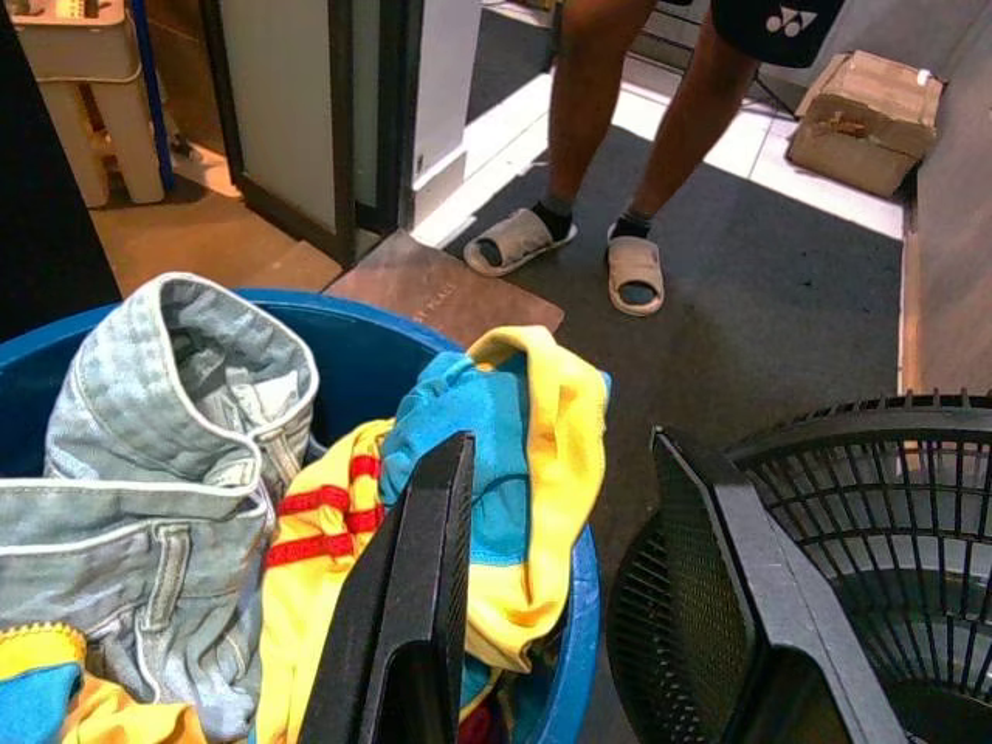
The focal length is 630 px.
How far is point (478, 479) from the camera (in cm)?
30.0
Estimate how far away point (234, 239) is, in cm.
120.9
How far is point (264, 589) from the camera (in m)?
0.322
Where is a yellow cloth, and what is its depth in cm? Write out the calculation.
Position in the image: (332, 496)
Edge pixels: (260, 695), (365, 425)
Apparent span = sqrt((365 - 260)**2 + (695 - 425)**2) = 290 px
True span ~ 13.7 cm
Depth = focal length * true span / apparent span = 630 * 13.7 / 290 = 29.8 cm
